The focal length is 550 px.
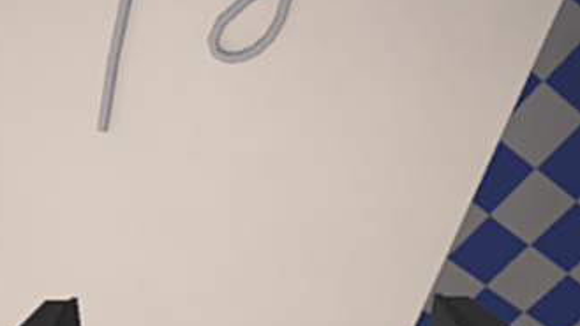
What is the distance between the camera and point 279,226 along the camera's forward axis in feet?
1.066

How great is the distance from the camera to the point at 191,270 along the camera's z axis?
1.073 ft

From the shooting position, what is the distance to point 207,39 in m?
0.283

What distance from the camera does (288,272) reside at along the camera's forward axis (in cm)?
33.6

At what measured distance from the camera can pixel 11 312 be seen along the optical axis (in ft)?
1.050

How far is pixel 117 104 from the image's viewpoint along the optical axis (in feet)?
0.941

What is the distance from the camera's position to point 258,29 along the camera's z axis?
0.935 ft

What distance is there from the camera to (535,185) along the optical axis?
339mm
